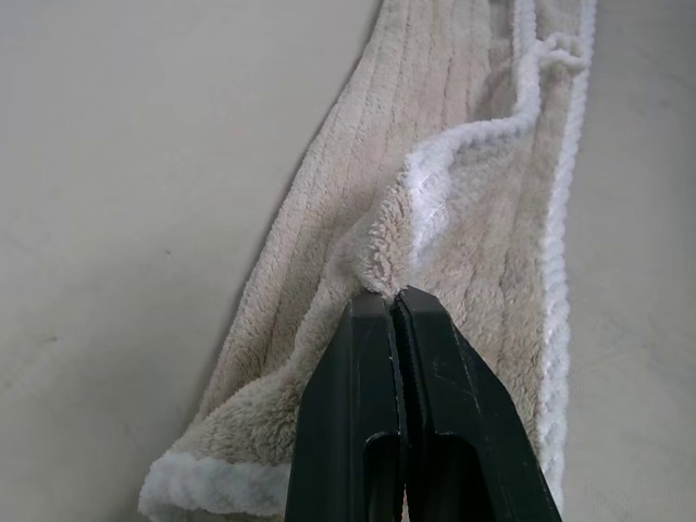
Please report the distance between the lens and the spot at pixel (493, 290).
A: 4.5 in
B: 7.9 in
A
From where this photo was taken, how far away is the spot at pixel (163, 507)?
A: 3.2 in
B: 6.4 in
A
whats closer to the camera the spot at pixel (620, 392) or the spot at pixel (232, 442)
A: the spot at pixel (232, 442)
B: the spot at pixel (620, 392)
A
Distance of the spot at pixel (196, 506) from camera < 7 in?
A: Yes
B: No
A
